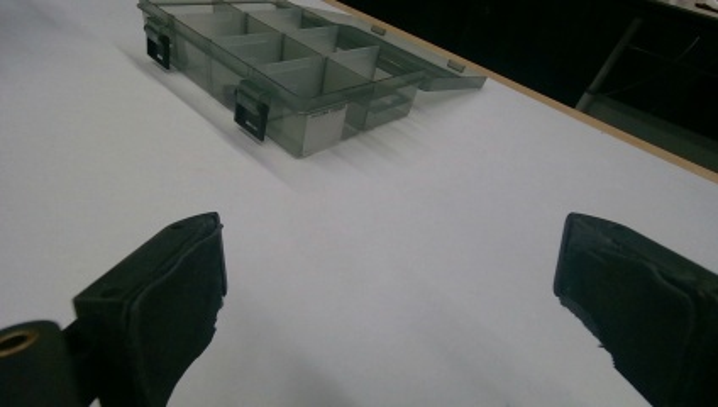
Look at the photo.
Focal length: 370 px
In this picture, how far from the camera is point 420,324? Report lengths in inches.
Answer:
Around 6.5in.
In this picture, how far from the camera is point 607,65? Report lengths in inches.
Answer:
Estimated at 53.9in.
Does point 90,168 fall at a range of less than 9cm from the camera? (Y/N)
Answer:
N
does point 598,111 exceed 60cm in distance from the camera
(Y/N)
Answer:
Y
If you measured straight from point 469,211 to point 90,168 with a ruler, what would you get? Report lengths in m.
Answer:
Roughly 0.216m.
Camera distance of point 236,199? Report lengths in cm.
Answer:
About 19.9cm.
